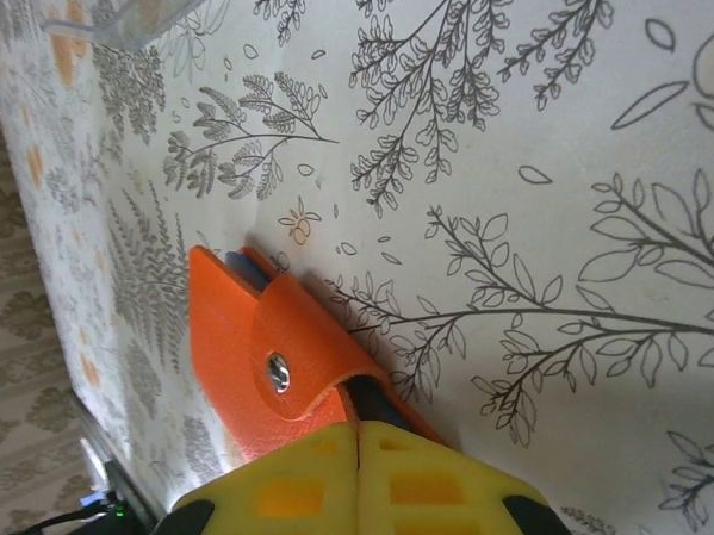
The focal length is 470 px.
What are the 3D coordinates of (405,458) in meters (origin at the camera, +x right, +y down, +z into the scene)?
(0.008, 0.030, 0.074)

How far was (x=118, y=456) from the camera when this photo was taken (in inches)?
18.00

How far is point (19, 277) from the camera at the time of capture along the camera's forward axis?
61.2 cm

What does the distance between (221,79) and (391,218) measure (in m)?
0.077

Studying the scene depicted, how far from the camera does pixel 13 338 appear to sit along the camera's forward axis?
0.612 m

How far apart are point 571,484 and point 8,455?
77.0cm

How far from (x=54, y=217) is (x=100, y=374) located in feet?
0.483

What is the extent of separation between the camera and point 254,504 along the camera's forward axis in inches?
2.57

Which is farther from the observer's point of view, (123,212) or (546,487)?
(123,212)

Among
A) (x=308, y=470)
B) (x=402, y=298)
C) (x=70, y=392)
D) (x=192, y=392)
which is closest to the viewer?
(x=308, y=470)

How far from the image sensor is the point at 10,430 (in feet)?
2.023

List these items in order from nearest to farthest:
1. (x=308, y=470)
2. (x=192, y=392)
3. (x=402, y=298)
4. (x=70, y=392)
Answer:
(x=308, y=470)
(x=402, y=298)
(x=192, y=392)
(x=70, y=392)

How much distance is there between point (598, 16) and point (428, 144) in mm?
34

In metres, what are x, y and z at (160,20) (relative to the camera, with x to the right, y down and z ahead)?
(-0.069, -0.086, 0.160)

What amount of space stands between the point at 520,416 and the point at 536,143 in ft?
0.163

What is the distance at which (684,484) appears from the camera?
0.224ft

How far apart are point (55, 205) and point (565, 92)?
43.2 cm

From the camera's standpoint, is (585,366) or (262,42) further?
(262,42)

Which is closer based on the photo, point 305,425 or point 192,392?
point 305,425

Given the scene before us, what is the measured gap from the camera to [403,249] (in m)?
0.100

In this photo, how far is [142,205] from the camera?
220mm

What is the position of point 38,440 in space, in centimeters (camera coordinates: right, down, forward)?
(-44.6, 24.2, 63.9)

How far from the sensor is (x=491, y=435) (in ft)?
0.307
